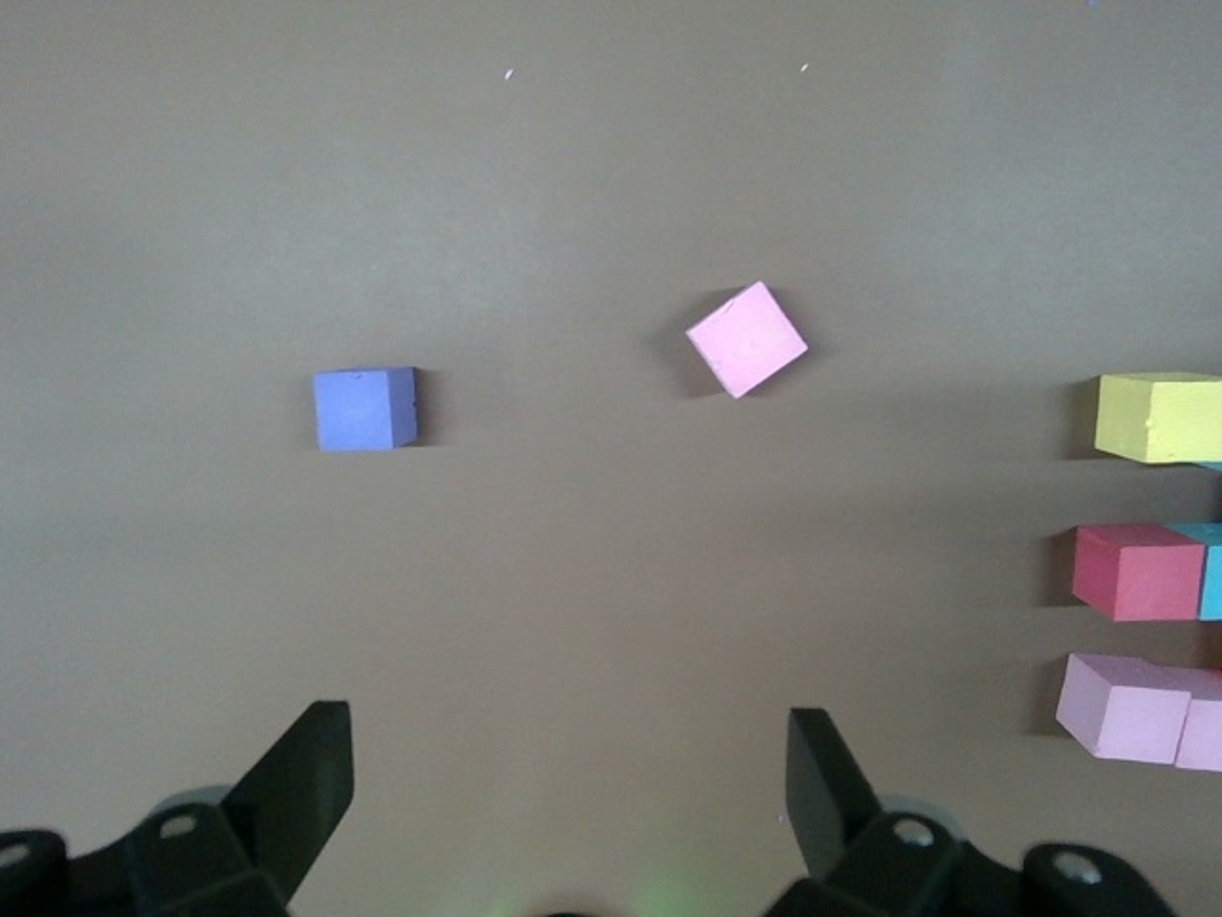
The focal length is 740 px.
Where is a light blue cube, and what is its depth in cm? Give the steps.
Pixel: (363, 405)
Endpoints: (316, 411), (416, 407)
Span in the image = √((416 - 316)² + (411 - 407)²) = 100 px
Actual span ≈ 7.5 cm
Depth = focal length × actual span / span in the image = 740 × 7.5 / 100 = 55.5 cm
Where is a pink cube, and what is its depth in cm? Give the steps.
Pixel: (1121, 705)
Endpoints: (1112, 756), (1133, 659)
Span in the image = √((1133 - 1112)² + (756 - 659)²) = 99 px
Actual span ≈ 8.1 cm
Depth = focal length × actual span / span in the image = 740 × 8.1 / 99 = 60.5 cm
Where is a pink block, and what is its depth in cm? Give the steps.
Pixel: (749, 339)
Endpoints: (710, 365), (784, 314)
Span in the image = √((784 - 710)² + (365 - 314)²) = 90 px
Actual span ≈ 6.3 cm
Depth = focal length × actual span / span in the image = 740 × 6.3 / 90 = 51.8 cm
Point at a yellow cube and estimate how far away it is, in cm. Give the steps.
Pixel: (1159, 419)
Endpoints: (1158, 373), (1158, 463)
Span in the image = 463 - 373 = 90 px
Actual span ≈ 6.4 cm
Depth = focal length × actual span / span in the image = 740 × 6.4 / 90 = 52.6 cm
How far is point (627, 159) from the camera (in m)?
0.564
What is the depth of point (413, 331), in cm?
60.0
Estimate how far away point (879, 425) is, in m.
0.593
